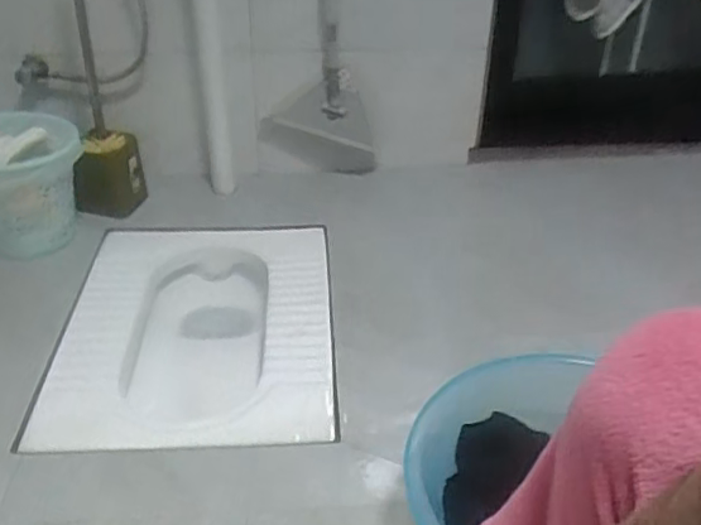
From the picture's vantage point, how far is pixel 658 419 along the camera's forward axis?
1.115 feet

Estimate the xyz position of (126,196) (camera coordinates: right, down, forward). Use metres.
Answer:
(-0.493, -0.146, 1.538)

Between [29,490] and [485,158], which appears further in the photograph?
[485,158]

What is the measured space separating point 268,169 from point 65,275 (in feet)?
1.791

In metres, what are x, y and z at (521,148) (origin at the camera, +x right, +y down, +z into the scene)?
(0.396, -0.266, 1.640)

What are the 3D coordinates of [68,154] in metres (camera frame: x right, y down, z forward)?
(-0.535, -0.205, 1.321)

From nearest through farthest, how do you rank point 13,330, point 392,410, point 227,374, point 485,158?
point 392,410 < point 13,330 < point 227,374 < point 485,158

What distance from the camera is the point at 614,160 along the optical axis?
1.667m

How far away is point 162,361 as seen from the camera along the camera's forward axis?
1.254 m

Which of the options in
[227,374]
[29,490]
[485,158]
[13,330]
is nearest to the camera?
[29,490]

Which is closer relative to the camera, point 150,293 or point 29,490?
point 29,490

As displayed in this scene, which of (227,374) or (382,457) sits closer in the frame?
(382,457)

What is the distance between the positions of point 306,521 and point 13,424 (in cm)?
44.1

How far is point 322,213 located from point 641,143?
78.9 centimetres

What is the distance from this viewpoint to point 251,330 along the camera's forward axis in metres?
1.367

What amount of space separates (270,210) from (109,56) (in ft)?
1.602

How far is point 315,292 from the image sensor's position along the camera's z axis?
124.0 cm

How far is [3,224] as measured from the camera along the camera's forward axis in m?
1.246

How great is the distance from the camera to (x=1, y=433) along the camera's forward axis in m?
0.933

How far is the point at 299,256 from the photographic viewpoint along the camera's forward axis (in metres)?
1.356

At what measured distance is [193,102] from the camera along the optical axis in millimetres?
1510

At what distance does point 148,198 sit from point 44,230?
0.331 meters

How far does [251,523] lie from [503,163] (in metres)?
1.082
